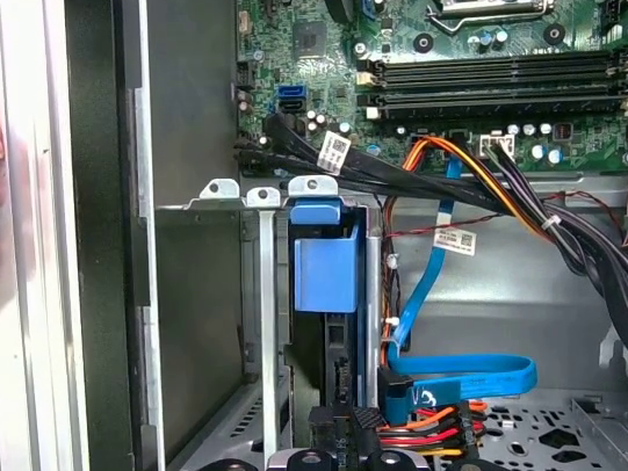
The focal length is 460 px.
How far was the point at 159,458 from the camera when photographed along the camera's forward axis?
168 millimetres

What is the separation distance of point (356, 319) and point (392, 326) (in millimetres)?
80

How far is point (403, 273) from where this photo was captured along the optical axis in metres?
0.314

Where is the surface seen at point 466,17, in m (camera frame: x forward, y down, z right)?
(0.281, -0.132, 0.092)

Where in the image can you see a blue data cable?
[467,372]

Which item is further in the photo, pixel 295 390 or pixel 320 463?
pixel 295 390

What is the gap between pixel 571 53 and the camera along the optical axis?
0.875ft

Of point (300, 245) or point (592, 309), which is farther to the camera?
point (592, 309)

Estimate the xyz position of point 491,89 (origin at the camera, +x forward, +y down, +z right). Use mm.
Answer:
(275, -86, 106)

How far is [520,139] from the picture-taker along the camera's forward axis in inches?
10.82

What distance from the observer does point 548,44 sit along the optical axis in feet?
0.899

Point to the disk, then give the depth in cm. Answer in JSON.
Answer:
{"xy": [326, 273], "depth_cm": 16.2}

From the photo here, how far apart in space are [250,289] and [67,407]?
0.194 metres

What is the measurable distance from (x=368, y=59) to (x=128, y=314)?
0.209 m

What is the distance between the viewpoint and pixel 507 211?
0.237m

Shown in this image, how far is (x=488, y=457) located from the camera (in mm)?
235

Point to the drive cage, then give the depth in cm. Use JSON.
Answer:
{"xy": [224, 190], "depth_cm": 16.7}

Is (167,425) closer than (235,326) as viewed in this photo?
Yes

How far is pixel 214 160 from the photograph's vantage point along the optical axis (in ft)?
0.874

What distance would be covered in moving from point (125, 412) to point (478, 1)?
28.5cm
